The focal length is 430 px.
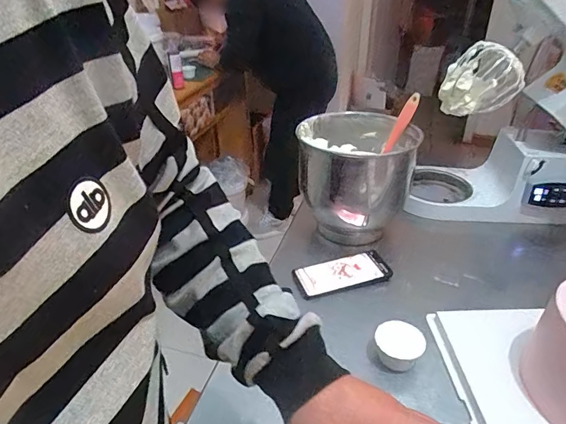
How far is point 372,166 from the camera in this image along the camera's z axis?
731 millimetres

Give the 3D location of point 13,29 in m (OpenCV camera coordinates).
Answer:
(-0.121, -0.082, 0.192)

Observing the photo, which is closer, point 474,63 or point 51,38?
point 51,38

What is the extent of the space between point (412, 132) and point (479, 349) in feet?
1.315

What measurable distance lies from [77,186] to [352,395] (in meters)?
0.231

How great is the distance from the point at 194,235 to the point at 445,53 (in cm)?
249.2

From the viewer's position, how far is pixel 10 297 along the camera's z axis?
0.188 metres

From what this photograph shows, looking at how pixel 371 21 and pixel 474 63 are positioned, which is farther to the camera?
pixel 371 21

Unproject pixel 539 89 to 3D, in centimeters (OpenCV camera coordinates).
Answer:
(52.1, -24.9, 87.1)

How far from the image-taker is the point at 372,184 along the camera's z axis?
767mm

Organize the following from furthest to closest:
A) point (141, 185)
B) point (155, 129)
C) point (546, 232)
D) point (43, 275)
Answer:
point (546, 232) > point (155, 129) > point (141, 185) > point (43, 275)

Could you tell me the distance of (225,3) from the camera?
1.595 m

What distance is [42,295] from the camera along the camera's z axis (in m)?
0.200

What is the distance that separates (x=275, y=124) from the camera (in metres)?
1.807

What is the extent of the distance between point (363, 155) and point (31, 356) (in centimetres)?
58.0

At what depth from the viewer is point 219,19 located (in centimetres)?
164.4

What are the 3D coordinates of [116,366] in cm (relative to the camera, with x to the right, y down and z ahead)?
(-10.2, 9.4, 26.1)

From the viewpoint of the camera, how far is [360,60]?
253.5 cm

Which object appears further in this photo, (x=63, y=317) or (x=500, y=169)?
(x=500, y=169)

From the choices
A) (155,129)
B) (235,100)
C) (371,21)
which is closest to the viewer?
(155,129)

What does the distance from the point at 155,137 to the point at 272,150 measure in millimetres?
1732

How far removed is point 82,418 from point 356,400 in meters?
0.179

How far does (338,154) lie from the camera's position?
706 mm
